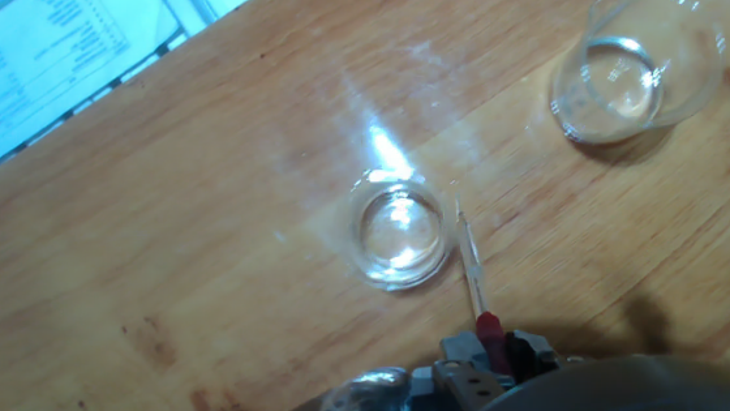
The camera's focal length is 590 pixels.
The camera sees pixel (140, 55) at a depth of 0.466 metres.
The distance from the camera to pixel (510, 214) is 0.433 metres.
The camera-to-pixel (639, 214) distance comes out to 0.425 metres.
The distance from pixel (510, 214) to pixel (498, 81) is 0.100 metres.
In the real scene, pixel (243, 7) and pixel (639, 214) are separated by 0.335 metres, point to point.
